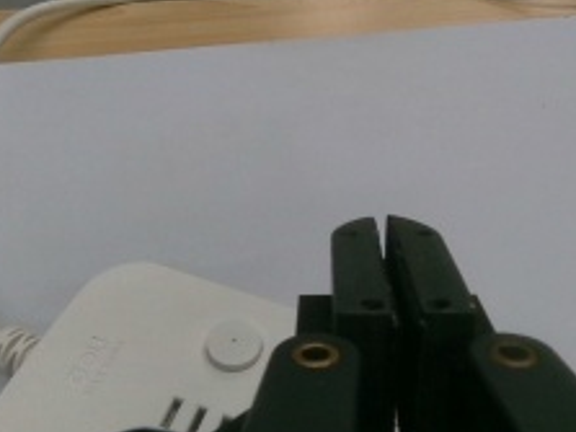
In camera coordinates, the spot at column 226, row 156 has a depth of 244 millimeters.
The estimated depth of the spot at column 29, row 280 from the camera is 195 millimeters.
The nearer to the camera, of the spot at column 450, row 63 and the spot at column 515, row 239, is the spot at column 515, row 239.
